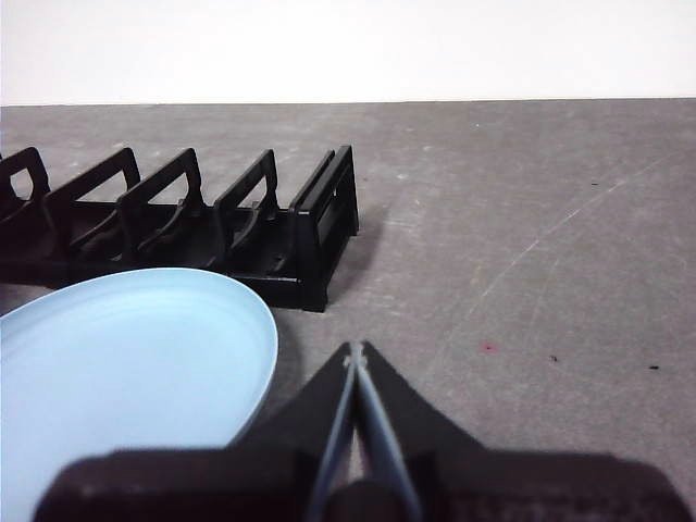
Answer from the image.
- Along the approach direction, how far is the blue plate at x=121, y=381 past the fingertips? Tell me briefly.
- Something like 15.1 cm.
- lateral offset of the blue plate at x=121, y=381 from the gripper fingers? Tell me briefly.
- 14.5 cm left, more or less.
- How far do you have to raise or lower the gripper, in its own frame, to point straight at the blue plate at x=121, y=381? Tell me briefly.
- Go 10.7 cm down.
